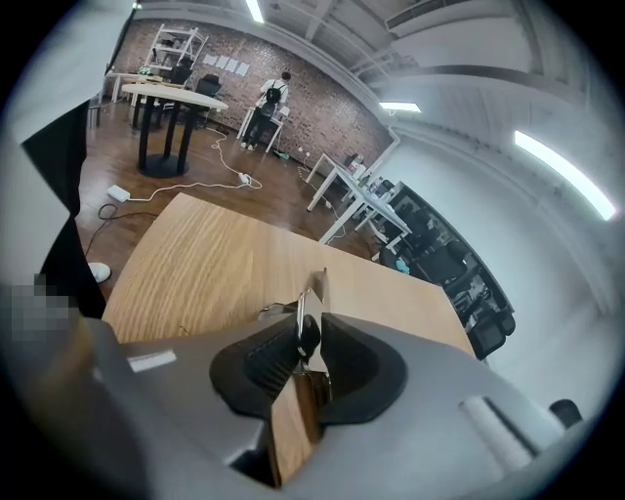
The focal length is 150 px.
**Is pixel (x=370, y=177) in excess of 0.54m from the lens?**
Yes

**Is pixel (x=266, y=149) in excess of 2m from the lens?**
Yes

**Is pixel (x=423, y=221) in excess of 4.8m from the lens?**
No

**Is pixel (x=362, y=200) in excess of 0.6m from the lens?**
Yes

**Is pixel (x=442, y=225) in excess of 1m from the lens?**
Yes

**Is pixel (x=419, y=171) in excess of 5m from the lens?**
No

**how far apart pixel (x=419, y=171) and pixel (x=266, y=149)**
3.2m

